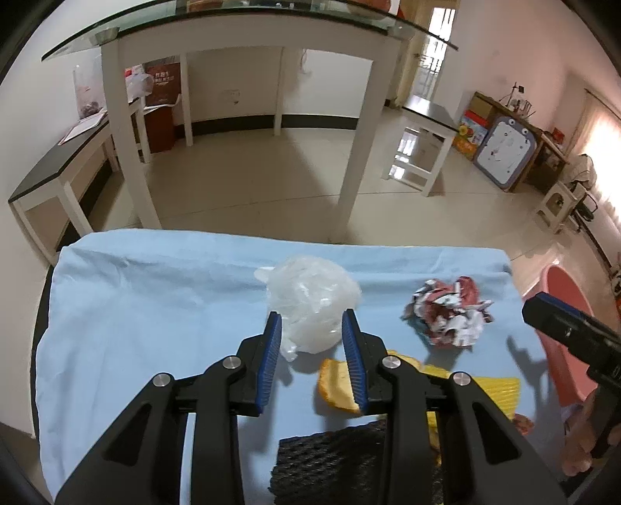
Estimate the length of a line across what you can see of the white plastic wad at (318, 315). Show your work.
True size ≈ 5.9 cm
Edges: (298, 255), (330, 348)
Apparent size = √((330 - 298)² + (348 - 255)²) = 98 px
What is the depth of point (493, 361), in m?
0.155
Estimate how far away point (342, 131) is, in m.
1.665
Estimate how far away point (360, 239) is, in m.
0.937
